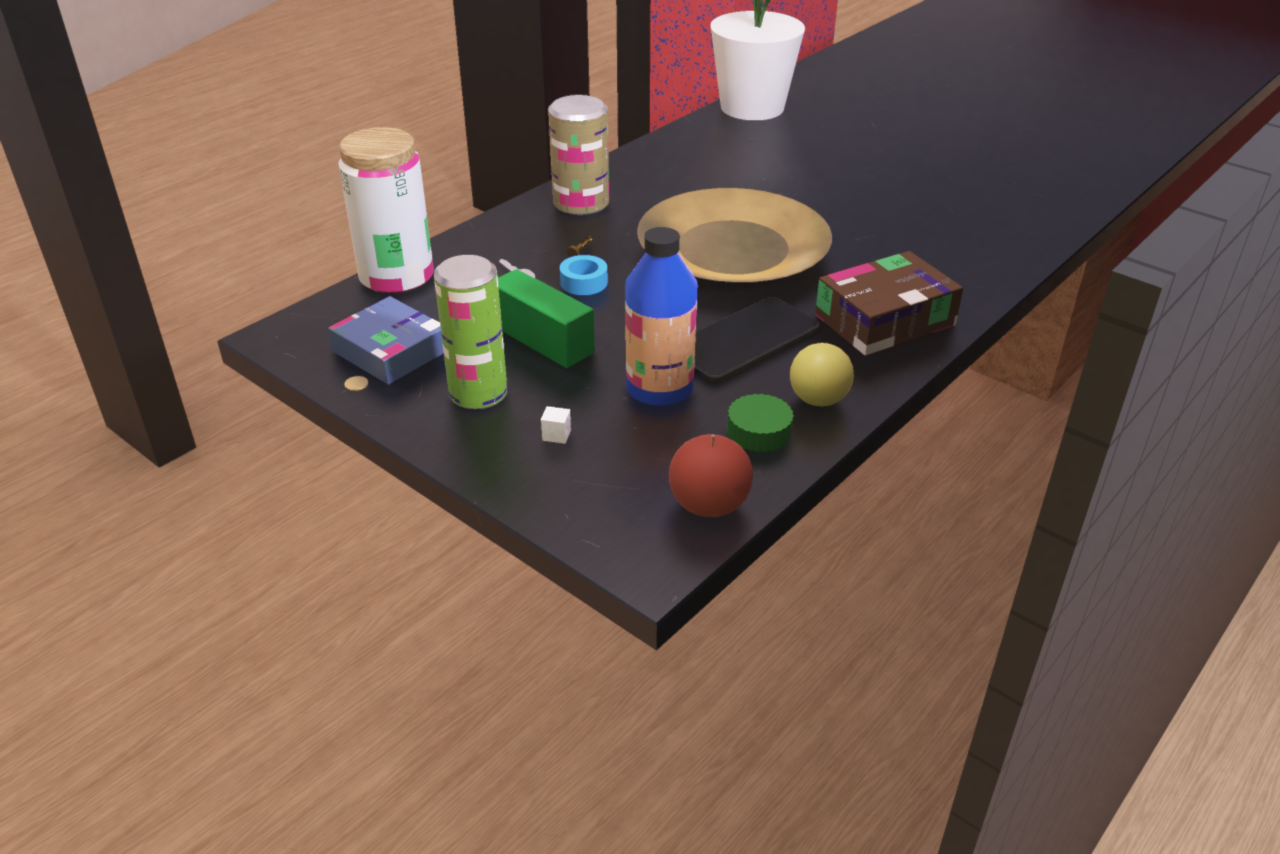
<question>Depth check: which is nearer the camera, point x=240, y=639 or the can @ x=471, y=331?</question>
<answer>The can @ x=471, y=331</answer>
<question>Which one is more in the foreground, the box @ x=888, y=302 or point x=696, y=718?</question>
<answer>The box @ x=888, y=302</answer>
<question>farther from camera: the cap @ x=760, y=422 or point x=281, y=203?</question>
<answer>Point x=281, y=203</answer>
<question>Estimate how far from the lens point x=532, y=361 is. Round it.</question>
<answer>1.1 metres</answer>
<question>Estimate depth: point x=765, y=322. Round it.</question>
<answer>1.1 metres</answer>
<question>Find the depth of point x=748, y=3. Round it.</question>
<answer>2.4 metres</answer>
<question>Point x=956, y=655 — depth? Round it.</question>
<answer>1.9 metres</answer>
